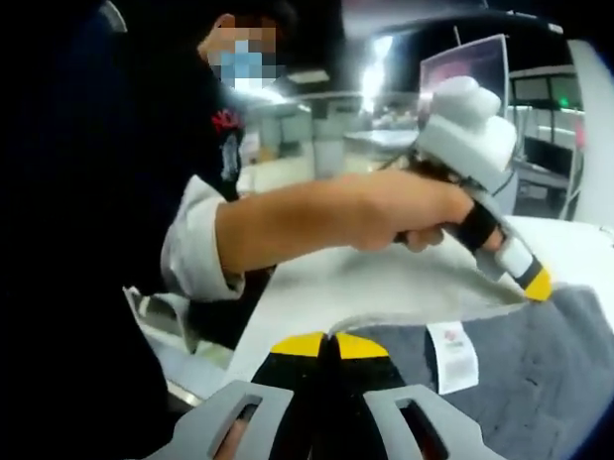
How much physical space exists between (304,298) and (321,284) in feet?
0.085

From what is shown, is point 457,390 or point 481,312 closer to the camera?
point 457,390

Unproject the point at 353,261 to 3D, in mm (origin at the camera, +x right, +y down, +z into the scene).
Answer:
(53, 36, 237)

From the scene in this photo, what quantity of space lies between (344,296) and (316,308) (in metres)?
0.029

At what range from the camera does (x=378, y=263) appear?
22.8 cm

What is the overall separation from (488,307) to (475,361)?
0.066 metres

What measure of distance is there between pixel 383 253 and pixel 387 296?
0.243ft

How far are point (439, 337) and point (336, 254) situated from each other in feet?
0.505

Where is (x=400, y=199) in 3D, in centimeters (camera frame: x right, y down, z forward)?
(6.4, -2.1, 13.6)

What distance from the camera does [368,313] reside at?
0.547 feet

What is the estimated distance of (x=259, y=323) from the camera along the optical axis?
17.1cm

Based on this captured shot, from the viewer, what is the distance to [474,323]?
0.124m

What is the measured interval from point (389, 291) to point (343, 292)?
45mm

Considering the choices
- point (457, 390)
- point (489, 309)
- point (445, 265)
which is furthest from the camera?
point (445, 265)

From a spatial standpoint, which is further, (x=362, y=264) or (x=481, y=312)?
(x=362, y=264)

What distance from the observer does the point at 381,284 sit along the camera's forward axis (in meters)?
0.197

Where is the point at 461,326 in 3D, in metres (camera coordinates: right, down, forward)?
(0.127, 0.080, 0.127)

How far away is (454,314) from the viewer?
0.143 m

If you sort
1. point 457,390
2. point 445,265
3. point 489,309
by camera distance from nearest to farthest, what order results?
1. point 457,390
2. point 489,309
3. point 445,265

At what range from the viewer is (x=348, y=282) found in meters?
0.206

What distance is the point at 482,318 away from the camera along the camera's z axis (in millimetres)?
125

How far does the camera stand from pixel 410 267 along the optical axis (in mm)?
214

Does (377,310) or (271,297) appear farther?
(271,297)
